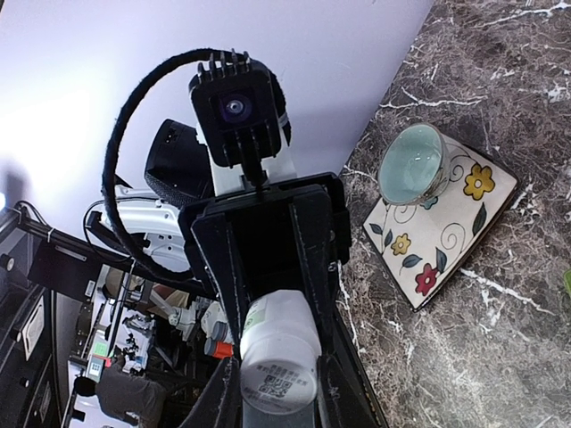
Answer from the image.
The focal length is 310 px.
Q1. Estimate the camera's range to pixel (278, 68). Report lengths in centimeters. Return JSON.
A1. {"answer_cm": 60.8}

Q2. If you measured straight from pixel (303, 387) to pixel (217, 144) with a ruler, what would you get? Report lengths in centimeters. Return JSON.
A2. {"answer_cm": 10.9}

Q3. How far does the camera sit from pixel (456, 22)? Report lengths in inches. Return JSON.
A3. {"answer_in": 17.4}

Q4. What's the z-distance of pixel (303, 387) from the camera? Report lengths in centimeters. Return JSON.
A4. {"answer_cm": 8.2}

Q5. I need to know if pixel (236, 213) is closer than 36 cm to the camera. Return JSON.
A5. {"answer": true}

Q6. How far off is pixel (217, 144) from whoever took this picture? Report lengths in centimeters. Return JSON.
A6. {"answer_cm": 14.0}

